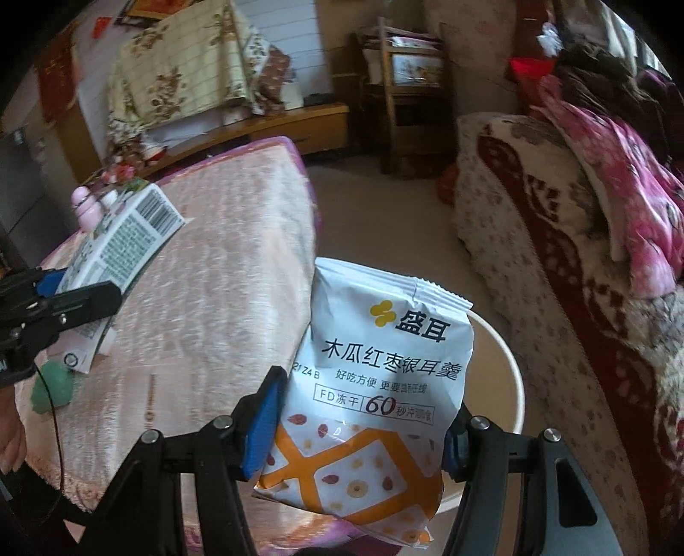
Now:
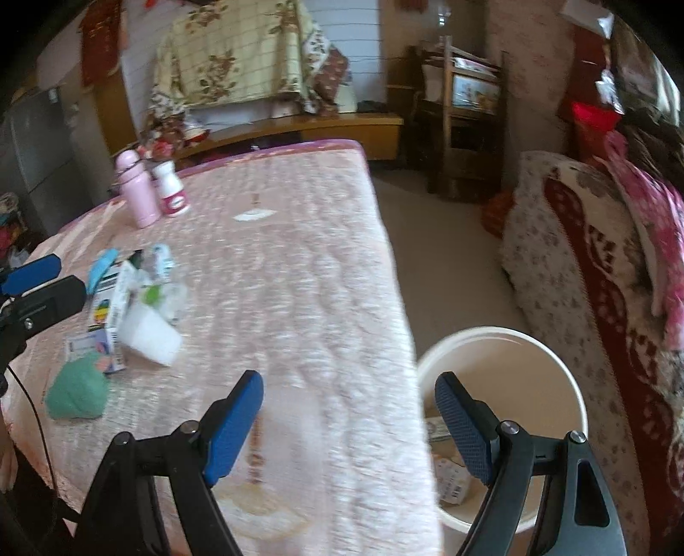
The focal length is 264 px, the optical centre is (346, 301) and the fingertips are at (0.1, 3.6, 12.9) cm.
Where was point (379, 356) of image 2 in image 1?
[237, 326]
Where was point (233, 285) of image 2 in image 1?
[153, 286]
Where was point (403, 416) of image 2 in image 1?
[248, 377]
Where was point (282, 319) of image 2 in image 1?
[179, 306]
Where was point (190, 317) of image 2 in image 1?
[124, 316]
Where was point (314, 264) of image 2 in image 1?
[210, 258]
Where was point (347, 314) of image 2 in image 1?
[222, 295]
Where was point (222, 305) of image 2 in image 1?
[144, 303]
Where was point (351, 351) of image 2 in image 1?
[218, 324]
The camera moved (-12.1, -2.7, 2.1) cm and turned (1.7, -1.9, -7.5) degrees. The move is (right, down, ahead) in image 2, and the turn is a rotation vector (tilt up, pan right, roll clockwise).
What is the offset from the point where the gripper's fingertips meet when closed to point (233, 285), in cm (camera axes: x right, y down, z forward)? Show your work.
Same point in image 1: (153, 286)
Lens distortion: too large to triangulate
Depth by eye ≈ 27.1 cm
Right of the camera ≈ -12.4 cm
Down from the camera ≈ -1.7 cm
From the fingertips = (right, down, depth) − fingertips = (-12.4, -1.7, 27.1) − (0.1, 3.6, 12.9) = (-12.5, -5.3, 14.2) cm
Between the fingers? no
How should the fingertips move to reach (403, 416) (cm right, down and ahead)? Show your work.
Same point in image 1: (248, 377)
Lens distortion: too large to triangulate
Depth by eye ≈ 17.3 cm
Right of the camera ≈ 4.1 cm
Down from the camera ≈ 8.3 cm
From the fingertips = (right, down, depth) − fingertips = (4.1, 8.3, 17.3) − (0.1, 3.6, 12.9) = (4.0, 4.7, 4.4) cm
Between the fingers? no
